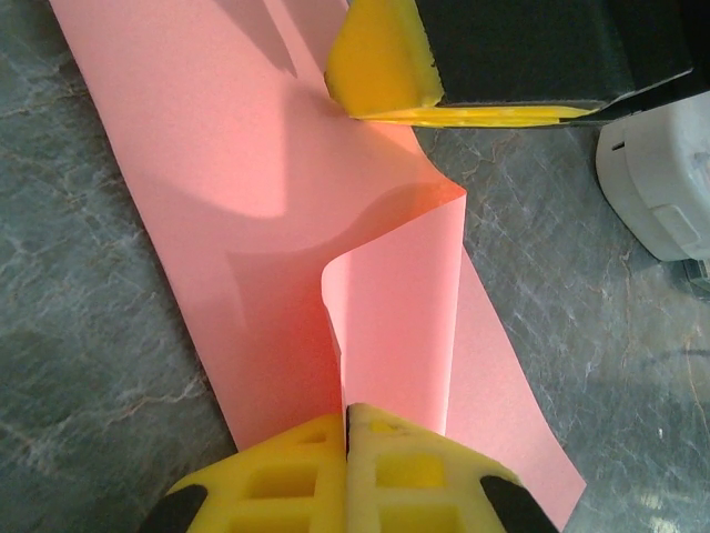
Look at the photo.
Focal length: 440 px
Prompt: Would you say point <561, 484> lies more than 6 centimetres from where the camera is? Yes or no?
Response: yes

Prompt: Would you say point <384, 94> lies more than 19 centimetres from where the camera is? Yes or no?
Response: no

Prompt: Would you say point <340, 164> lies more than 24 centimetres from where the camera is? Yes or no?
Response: no

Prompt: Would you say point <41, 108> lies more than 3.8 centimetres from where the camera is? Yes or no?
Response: yes

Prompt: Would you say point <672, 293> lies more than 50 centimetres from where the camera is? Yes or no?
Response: no

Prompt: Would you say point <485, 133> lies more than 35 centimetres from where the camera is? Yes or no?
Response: no

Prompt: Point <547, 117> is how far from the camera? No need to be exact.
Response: The image puts point <547, 117> at a depth of 11 centimetres.

